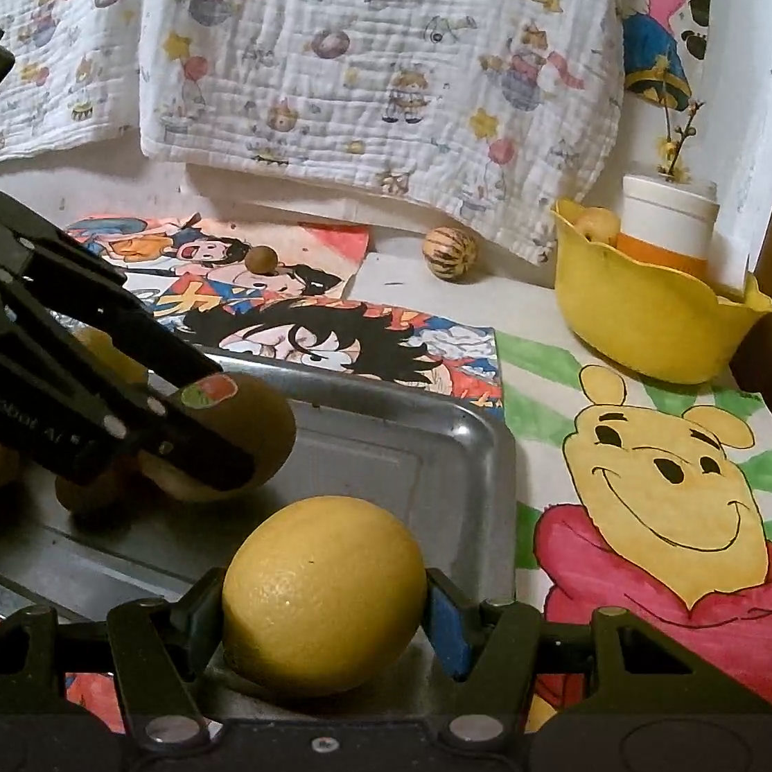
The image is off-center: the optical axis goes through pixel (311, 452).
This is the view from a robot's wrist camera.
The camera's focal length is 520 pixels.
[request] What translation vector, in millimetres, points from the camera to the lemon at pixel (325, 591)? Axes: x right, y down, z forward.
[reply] [0, 30, 112]
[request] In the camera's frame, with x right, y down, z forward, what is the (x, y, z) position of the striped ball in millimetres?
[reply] [116, -193, 449]
